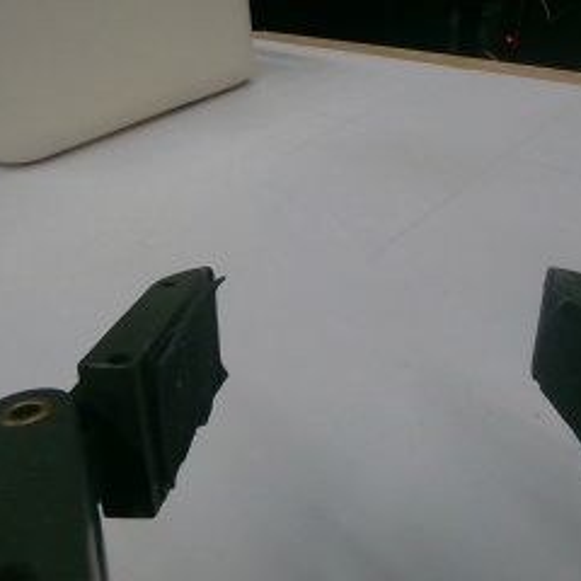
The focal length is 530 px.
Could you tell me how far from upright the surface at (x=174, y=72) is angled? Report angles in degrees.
7
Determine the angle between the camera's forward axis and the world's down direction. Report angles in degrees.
53
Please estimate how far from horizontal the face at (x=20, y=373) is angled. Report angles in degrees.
0
